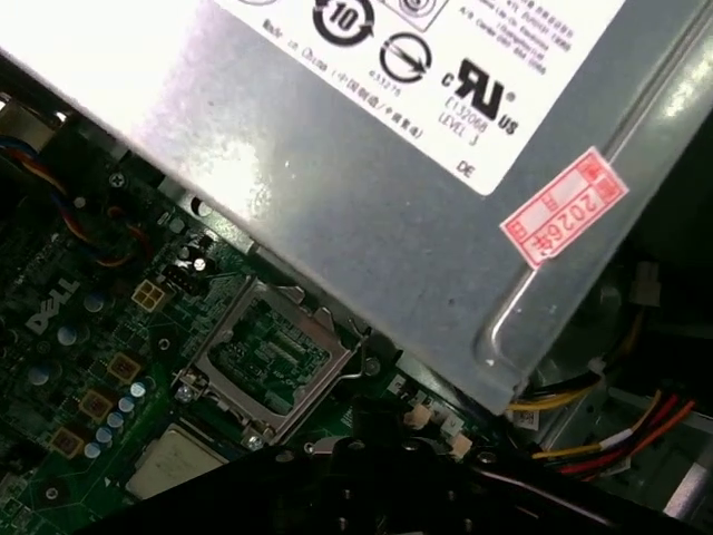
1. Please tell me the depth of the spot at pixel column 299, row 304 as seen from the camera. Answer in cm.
18.9cm.
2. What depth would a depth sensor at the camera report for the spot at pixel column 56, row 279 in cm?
18.1cm.
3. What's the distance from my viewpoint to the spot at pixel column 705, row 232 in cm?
17.3cm.
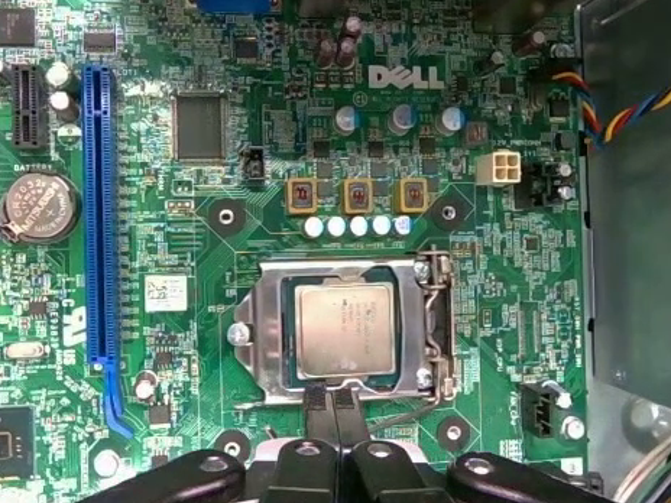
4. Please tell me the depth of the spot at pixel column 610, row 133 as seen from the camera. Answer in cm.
15.3cm.
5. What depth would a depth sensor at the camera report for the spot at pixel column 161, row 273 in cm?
18.0cm.
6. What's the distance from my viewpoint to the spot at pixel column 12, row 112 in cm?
16.2cm.
